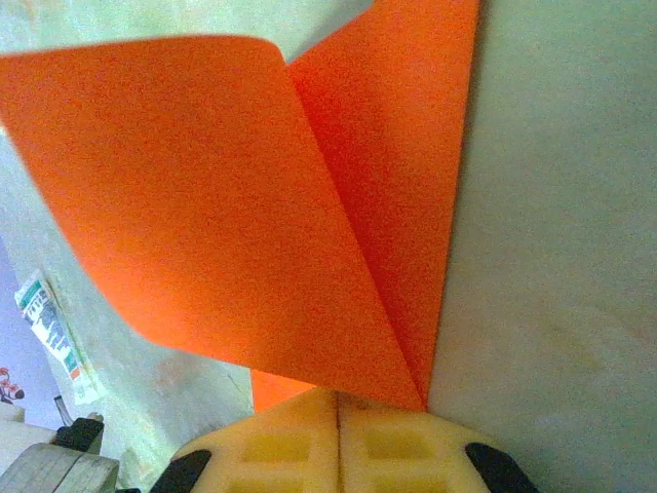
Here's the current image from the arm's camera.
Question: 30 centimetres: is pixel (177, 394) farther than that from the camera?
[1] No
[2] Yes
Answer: 1

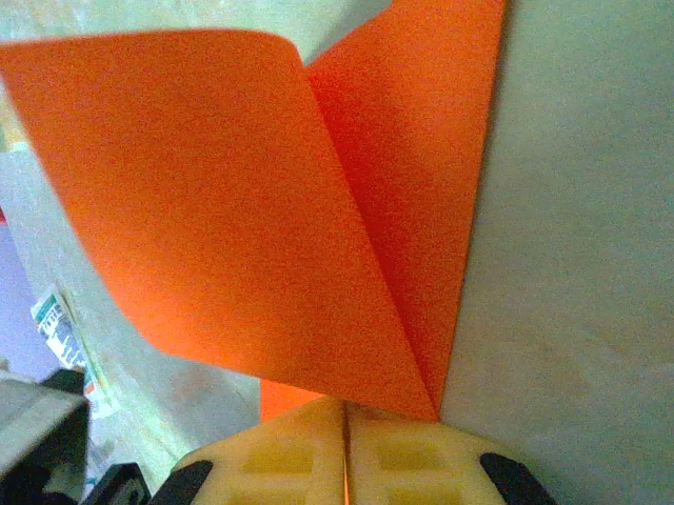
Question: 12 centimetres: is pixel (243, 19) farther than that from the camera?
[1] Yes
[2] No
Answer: 2

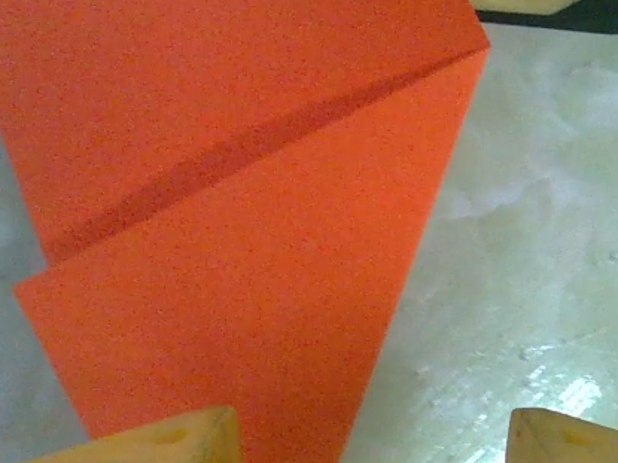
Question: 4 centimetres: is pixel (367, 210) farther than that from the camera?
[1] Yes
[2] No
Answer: 1

